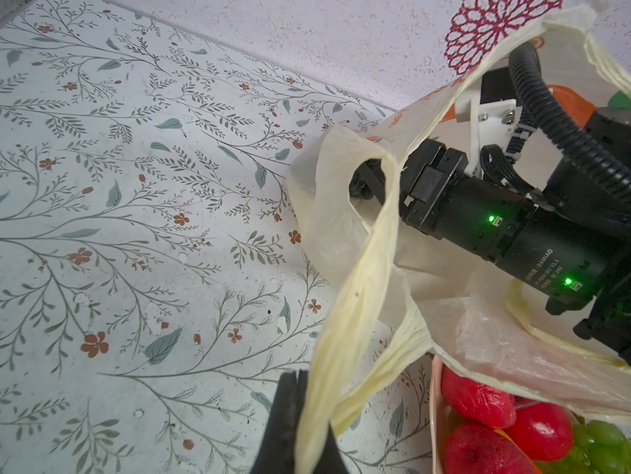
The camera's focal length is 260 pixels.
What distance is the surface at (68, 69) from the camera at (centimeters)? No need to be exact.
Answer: 31
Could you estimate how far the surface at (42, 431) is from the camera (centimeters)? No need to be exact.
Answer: 17
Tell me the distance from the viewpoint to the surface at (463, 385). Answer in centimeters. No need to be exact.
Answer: 24
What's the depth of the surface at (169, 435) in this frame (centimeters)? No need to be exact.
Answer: 20
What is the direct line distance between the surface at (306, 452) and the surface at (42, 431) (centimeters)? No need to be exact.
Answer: 23
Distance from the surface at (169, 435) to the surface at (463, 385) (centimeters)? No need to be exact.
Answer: 24
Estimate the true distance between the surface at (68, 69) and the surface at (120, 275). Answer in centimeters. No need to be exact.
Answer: 27
